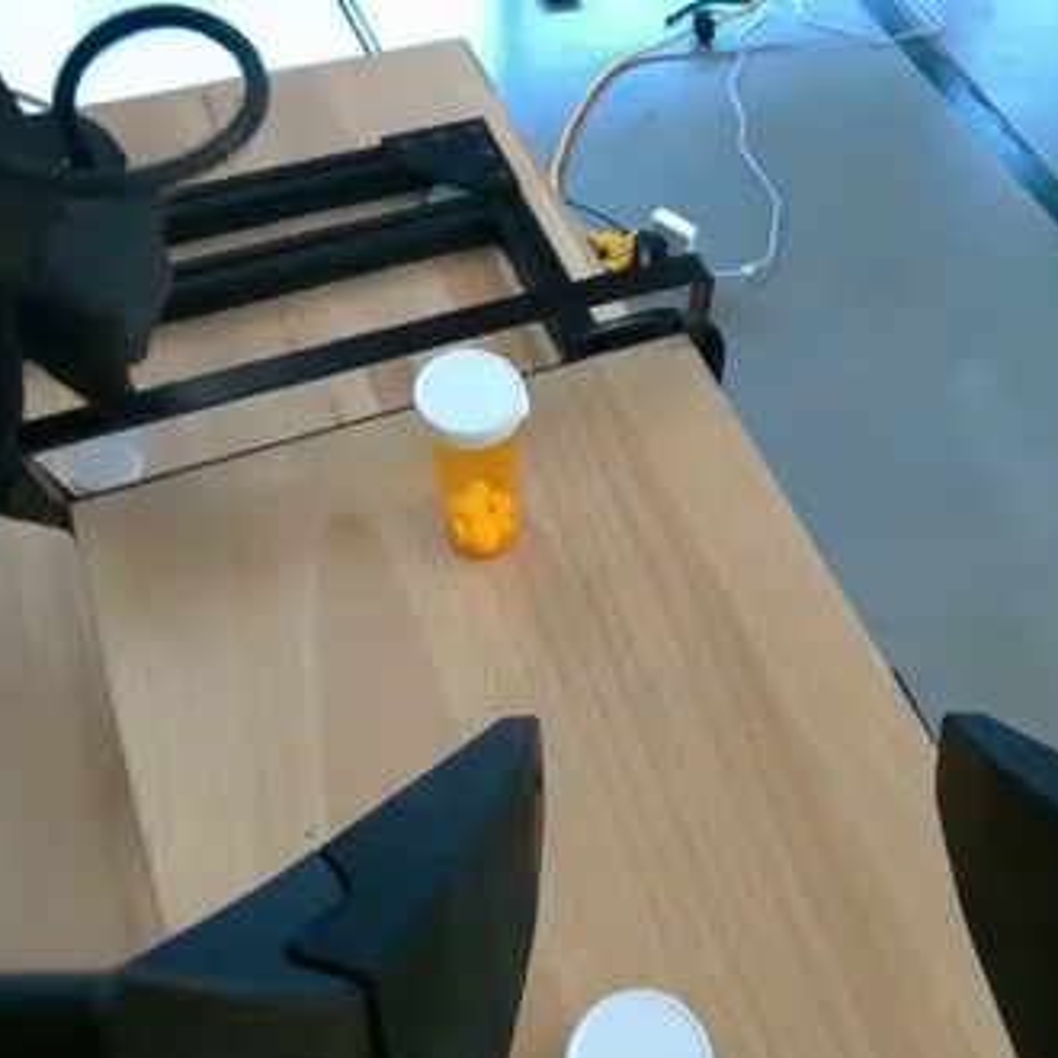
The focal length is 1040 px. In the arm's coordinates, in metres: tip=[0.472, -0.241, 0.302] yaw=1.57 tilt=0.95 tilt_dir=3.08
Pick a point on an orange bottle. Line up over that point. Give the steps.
Orange bottle: at (469, 395)
Where the gripper would land: (649, 1032)
Gap right in the picture ~ -0.048 m
Gap up in the picture ~ 0.129 m
Picture right, in the arm's axes = (cos(yaw), sin(yaw)) = (cos(1.57), sin(1.57)) = (0.001, 1.000)
Picture up, in the arm's axes = (-sin(yaw), cos(yaw)) = (-1.000, 0.001)
Move = gap right * picture right + gap up * picture up = -0.048 * (0.001, 1.000) + 0.129 * (-1.000, 0.001) = (-0.129, -0.048) m
New position = tip + move = (0.472, -0.241) + (-0.129, -0.048) = (0.343, -0.289) m
Distance to move = sqrt((-0.129)**2 + (-0.048)**2) = 0.138 m
Lined up to begin with (within 0.02 m)? 0.138 >= 0.02, so no
